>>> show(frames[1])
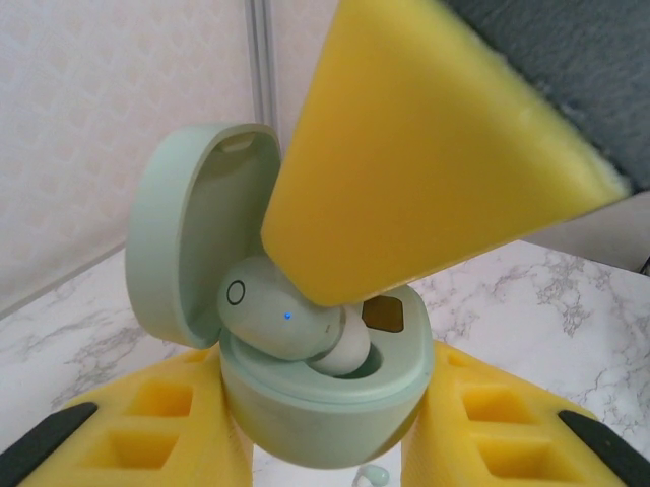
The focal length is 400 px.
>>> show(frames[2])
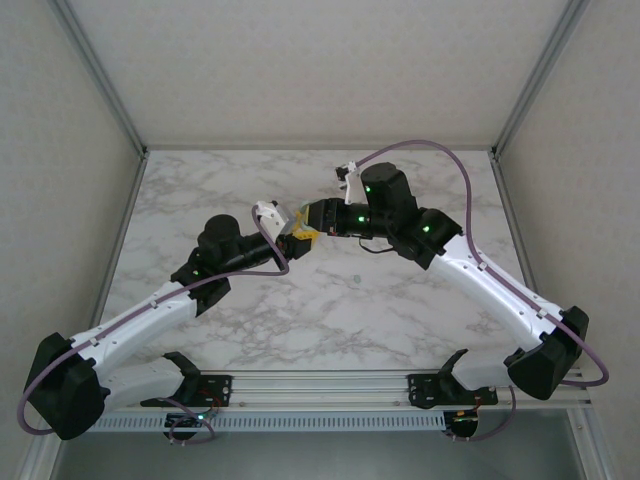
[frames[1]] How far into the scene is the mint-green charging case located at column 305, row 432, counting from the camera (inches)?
around 2.3 inches
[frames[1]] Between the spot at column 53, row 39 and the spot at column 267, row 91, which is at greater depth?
the spot at column 267, row 91
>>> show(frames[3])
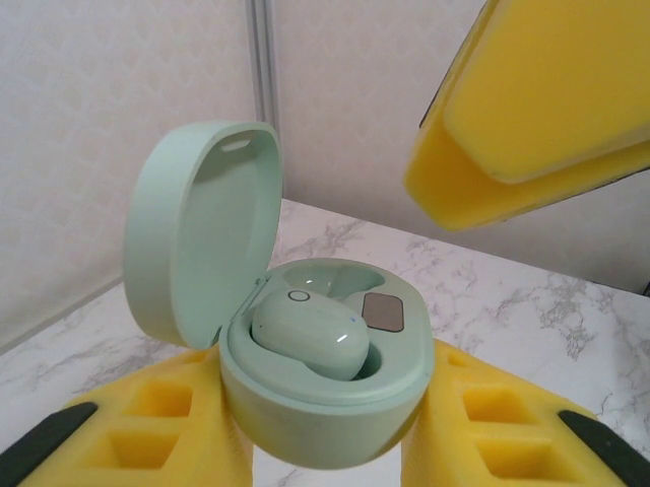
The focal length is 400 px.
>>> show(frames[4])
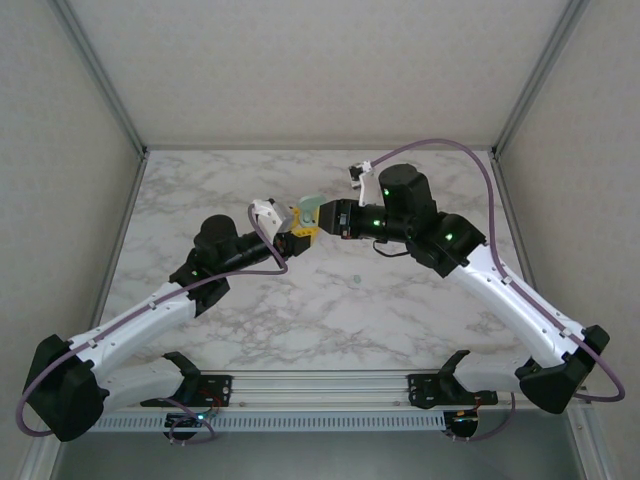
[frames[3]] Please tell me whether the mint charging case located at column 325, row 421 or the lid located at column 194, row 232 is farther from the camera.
the lid
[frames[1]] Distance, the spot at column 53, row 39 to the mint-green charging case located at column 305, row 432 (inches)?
around 23.0 inches
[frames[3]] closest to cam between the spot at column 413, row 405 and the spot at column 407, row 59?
the spot at column 413, row 405
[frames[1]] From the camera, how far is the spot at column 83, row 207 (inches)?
around 22.4 inches
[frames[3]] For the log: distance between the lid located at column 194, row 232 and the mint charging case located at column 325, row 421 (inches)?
around 1.7 inches
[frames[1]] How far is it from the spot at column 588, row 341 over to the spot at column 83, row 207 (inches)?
around 27.1 inches
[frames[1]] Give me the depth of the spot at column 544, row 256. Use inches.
around 23.4 inches
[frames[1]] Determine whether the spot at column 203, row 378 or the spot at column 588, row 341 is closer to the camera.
the spot at column 203, row 378
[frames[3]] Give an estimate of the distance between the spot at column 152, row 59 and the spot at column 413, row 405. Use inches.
around 25.9 inches
